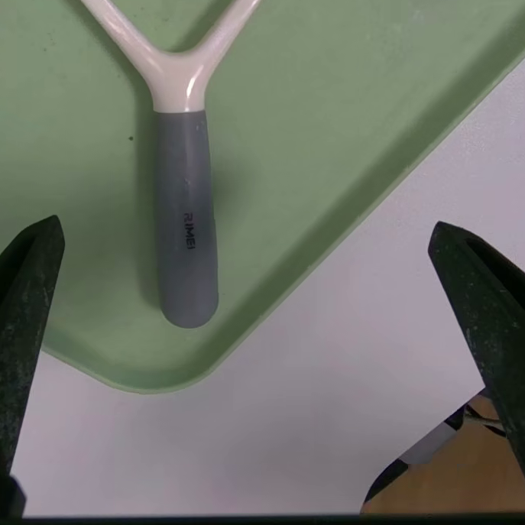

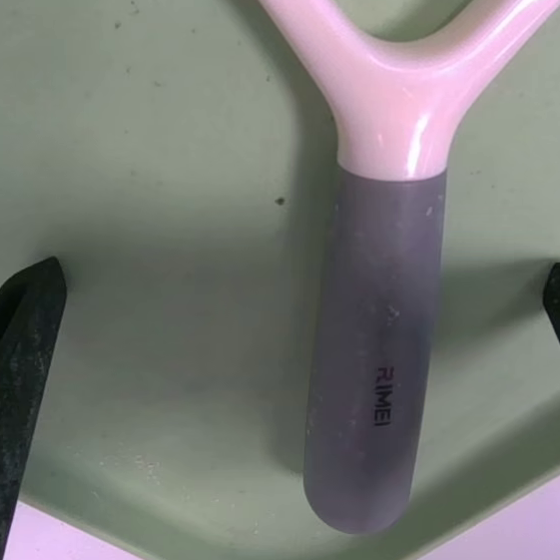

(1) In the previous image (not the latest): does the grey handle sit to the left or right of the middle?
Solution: Left.
